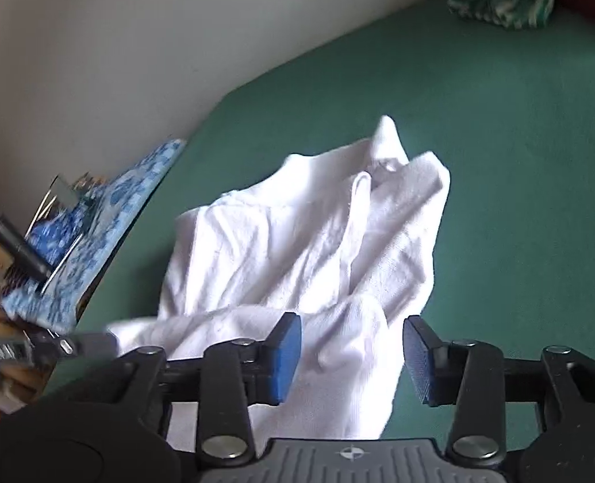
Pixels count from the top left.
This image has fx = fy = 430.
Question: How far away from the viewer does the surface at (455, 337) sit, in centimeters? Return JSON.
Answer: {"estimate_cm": 20.6}

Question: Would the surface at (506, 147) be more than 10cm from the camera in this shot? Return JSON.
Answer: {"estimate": true}

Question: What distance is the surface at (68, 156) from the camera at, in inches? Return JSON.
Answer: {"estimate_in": 45.2}

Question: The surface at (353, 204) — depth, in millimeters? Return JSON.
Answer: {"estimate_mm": 280}

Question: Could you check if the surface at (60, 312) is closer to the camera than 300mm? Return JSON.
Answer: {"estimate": false}

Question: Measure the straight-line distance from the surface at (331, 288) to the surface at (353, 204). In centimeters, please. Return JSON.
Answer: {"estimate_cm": 5.9}

